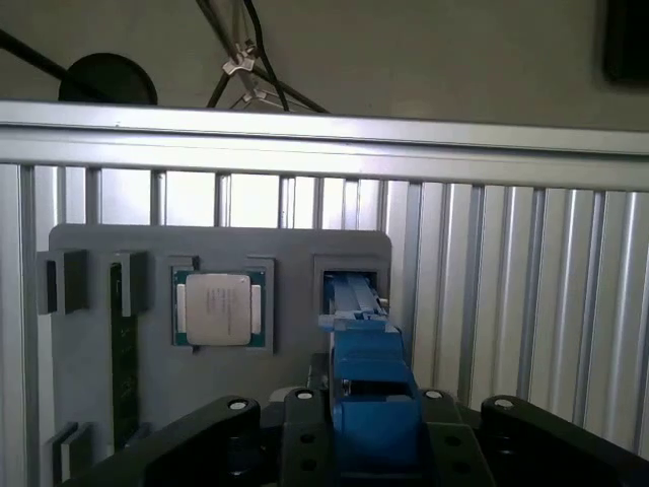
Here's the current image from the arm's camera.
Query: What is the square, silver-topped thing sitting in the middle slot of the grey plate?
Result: A computer processor (CPU)
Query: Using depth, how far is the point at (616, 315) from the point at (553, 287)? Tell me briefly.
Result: Just about 0.048 metres.
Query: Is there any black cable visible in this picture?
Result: Yes, near the top
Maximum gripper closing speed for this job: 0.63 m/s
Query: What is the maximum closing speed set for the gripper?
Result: 0.63 m/s
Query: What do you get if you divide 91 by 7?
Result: Dividing 91 by 7 gives 13.
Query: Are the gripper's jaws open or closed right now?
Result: Closed or nearly closed
